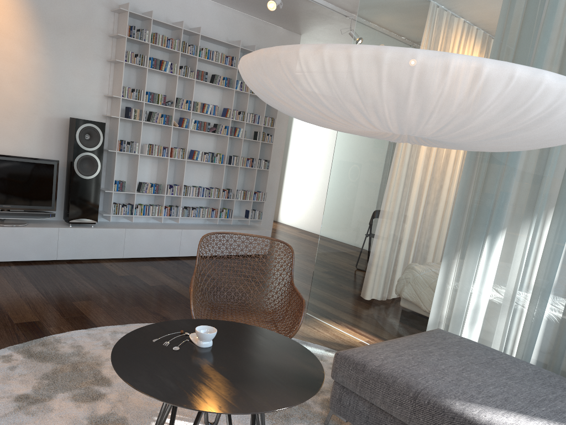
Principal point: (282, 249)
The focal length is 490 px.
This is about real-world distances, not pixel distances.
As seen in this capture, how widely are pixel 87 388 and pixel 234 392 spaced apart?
1.14 m

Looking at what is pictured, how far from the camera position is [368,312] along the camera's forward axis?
12.1ft

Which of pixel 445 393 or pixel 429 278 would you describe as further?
pixel 429 278

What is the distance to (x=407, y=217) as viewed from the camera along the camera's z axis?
3432mm

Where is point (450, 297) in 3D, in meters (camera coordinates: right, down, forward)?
(1.09, 0.31, 3.20)

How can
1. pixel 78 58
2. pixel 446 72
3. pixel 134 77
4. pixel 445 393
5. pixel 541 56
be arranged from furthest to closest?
1. pixel 134 77
2. pixel 78 58
3. pixel 541 56
4. pixel 445 393
5. pixel 446 72

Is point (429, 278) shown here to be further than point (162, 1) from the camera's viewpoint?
No

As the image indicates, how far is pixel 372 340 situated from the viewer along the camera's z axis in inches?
145

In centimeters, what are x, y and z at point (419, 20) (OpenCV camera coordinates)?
(93, -156, 334)

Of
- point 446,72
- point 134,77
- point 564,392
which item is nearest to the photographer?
point 446,72

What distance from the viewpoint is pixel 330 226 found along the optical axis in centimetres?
398

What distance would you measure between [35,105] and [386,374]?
3981mm

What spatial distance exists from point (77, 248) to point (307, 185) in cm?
497

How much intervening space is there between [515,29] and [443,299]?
1.69 meters

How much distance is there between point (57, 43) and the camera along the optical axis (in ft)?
14.6

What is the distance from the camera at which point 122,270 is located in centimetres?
461

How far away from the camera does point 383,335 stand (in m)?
3.60

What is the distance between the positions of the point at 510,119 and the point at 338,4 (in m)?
3.80

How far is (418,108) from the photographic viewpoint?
4.93 feet

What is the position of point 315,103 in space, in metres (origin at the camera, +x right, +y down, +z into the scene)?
(0.11, -0.51, 1.70)

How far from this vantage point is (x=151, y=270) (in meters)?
4.78

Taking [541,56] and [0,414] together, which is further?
[541,56]

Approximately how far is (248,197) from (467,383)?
4.22m
